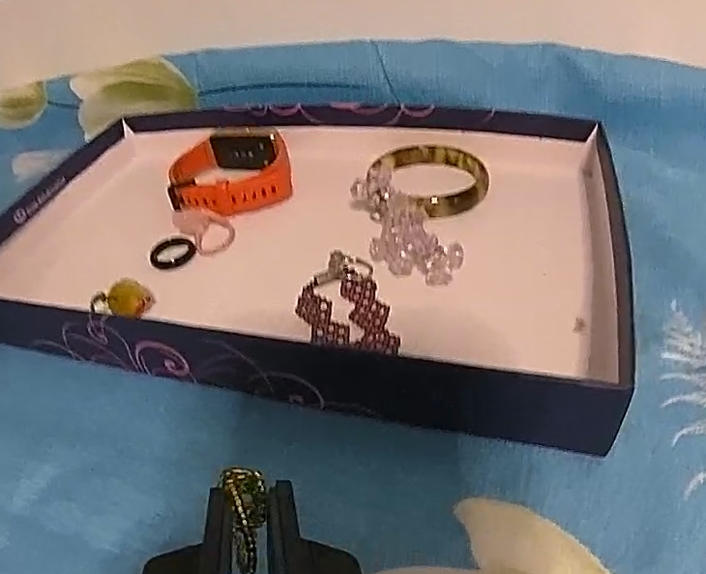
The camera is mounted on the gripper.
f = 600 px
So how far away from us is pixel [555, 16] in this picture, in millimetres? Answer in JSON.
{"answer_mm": 341}
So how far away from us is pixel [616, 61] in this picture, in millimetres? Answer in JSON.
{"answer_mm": 334}
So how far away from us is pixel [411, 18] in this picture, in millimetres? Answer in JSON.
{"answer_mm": 370}
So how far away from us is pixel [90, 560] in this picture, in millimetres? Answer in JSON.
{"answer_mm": 152}
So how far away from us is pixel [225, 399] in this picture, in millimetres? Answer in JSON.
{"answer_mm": 201}
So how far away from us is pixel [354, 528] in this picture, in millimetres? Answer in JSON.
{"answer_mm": 158}
